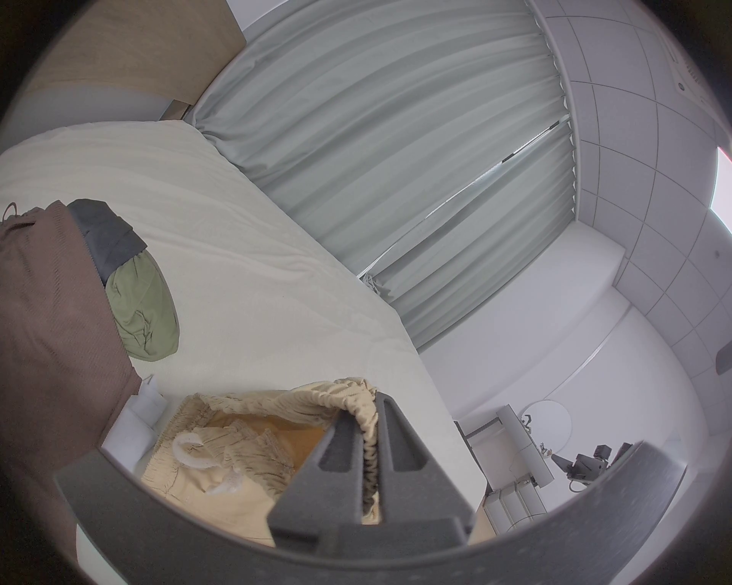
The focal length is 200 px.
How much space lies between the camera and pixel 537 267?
1.850m

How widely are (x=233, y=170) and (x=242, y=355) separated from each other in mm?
909

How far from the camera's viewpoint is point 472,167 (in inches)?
43.44

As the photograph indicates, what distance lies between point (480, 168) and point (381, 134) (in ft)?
2.487

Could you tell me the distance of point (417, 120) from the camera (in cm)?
86.3

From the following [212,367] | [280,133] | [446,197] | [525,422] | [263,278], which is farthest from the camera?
[525,422]

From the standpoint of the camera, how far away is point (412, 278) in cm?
156.6

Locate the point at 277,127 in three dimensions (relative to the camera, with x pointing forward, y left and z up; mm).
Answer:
(732, 430, 802)

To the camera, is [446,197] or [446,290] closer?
[446,197]

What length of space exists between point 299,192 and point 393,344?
97.5 cm

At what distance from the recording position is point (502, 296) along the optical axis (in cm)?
198.3

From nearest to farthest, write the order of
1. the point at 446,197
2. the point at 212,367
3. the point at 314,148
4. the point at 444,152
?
1. the point at 212,367
2. the point at 314,148
3. the point at 444,152
4. the point at 446,197

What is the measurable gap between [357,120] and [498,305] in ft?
7.206

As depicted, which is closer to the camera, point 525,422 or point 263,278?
point 263,278

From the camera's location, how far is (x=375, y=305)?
129.8 centimetres

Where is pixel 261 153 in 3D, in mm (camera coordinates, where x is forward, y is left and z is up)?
(775, 512, 688)

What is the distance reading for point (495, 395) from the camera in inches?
70.87

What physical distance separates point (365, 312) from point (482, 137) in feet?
4.489

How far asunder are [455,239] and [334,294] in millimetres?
1078

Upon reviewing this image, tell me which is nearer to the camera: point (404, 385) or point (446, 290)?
point (404, 385)

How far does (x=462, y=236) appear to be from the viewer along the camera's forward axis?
4.603ft

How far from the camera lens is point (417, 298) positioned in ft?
5.881

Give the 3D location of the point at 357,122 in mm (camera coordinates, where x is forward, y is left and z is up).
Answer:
(831, 43, 890)
